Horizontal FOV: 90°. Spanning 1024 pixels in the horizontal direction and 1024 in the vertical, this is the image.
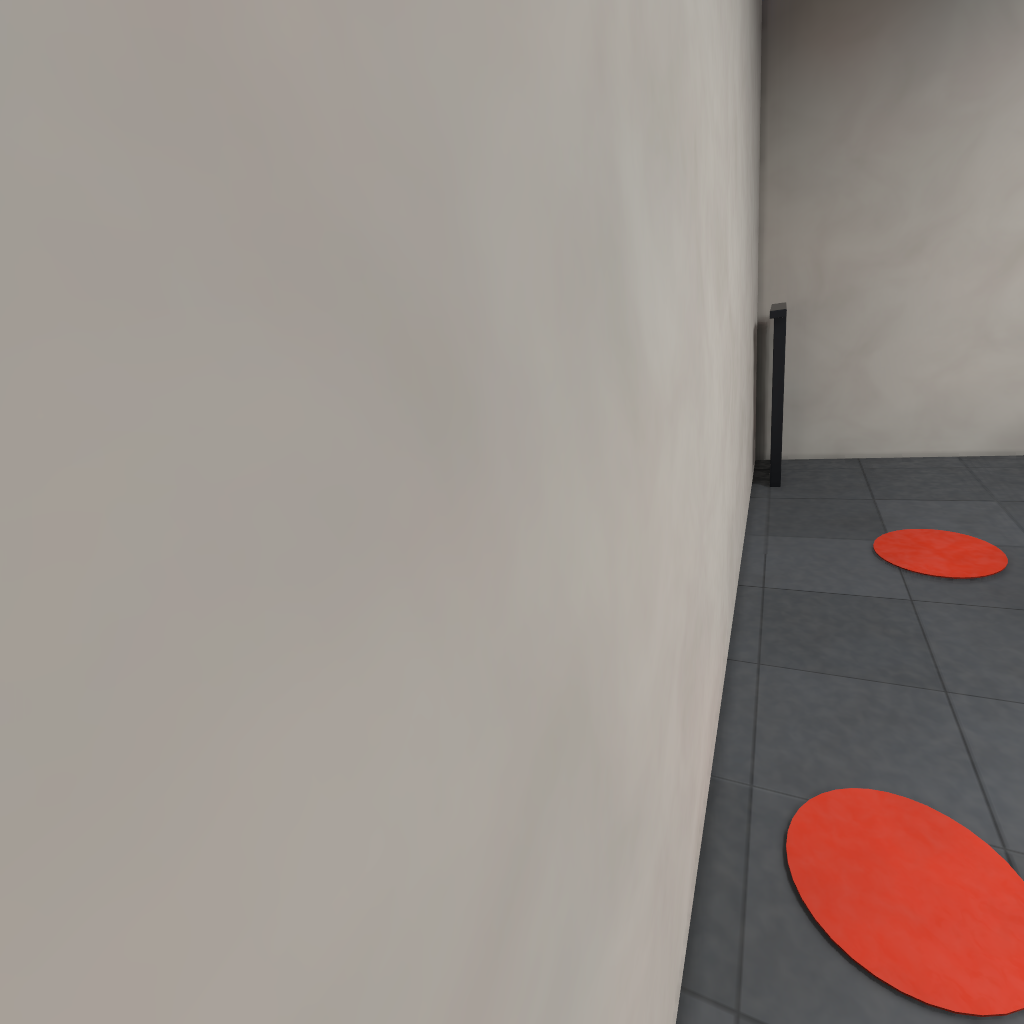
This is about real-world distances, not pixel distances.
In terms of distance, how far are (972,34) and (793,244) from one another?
1034mm

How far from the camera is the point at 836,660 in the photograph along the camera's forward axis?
5.558 ft

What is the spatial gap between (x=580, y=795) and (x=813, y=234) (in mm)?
3538

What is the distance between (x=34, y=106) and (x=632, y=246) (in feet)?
1.65

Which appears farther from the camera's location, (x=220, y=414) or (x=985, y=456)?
(x=985, y=456)

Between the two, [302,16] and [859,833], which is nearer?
[302,16]

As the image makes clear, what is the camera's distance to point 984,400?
2.90m

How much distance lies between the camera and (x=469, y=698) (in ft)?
0.85

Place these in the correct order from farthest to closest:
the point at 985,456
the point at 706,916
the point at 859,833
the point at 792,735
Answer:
the point at 985,456 > the point at 792,735 > the point at 859,833 > the point at 706,916

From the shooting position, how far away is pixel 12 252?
0.10m

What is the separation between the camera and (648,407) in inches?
23.59

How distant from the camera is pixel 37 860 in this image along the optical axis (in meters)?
0.11

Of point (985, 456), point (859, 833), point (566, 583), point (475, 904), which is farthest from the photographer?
point (985, 456)

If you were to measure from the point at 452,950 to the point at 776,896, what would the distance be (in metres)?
1.20

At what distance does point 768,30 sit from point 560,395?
362.5 cm

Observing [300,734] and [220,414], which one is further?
[300,734]

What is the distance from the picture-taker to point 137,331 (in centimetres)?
12.1

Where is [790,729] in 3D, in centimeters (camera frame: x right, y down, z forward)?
(81.0, 63.3, 147.5)

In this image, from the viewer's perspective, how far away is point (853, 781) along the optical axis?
1300 mm

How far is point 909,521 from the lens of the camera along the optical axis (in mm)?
2447

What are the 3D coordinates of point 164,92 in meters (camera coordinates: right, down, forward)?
(-0.086, -0.103, 0.125)

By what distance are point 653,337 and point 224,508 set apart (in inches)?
22.57

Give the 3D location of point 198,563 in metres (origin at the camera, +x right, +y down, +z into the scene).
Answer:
(-0.084, 0.014, 0.136)
